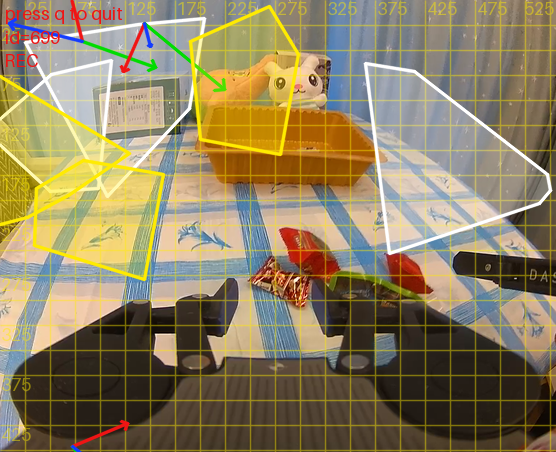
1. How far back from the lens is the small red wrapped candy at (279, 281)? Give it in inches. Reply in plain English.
Roughly 9.3 in from the viewpoint.
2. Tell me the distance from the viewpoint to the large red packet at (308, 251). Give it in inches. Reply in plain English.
Looks like 9.0 in.
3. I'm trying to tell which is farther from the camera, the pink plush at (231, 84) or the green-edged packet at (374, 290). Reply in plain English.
It would be the pink plush.
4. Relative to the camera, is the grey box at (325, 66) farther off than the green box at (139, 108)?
yep
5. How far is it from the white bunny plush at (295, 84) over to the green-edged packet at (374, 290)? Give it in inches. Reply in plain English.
It's about 18.9 in.
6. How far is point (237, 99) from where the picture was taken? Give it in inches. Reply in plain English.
The depth is 23.3 in.
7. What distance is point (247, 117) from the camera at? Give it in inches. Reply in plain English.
Depth: 19.3 in.
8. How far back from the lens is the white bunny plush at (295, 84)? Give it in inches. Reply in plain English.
That's 21.0 in.
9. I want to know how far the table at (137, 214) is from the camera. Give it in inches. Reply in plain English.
12.2 in, roughly.
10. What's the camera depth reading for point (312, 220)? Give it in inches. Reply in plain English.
Point (312, 220) sits about 13.2 in away.
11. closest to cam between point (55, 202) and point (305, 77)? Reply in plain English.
Point (55, 202) is nearer.
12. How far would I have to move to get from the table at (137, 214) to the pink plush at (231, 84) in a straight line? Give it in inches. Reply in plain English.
Estimated: 16.6 in.
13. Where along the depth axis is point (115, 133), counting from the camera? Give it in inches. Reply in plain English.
I'd say 19.7 in.
